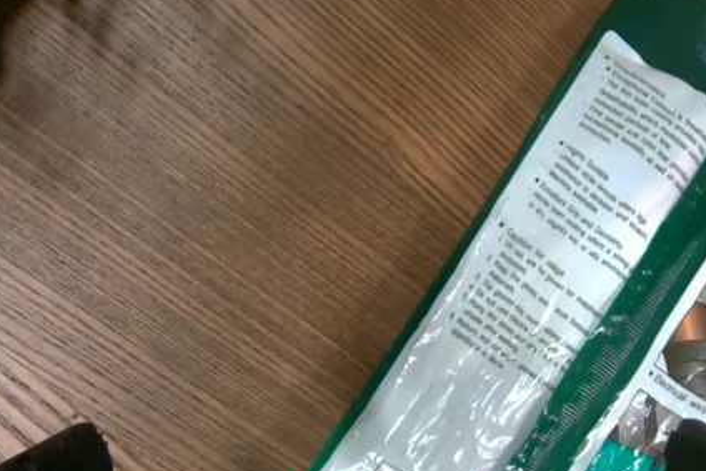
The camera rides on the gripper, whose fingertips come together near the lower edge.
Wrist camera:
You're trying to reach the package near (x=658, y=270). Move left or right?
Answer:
Right.
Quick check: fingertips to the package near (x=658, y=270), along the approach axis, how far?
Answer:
87 mm.
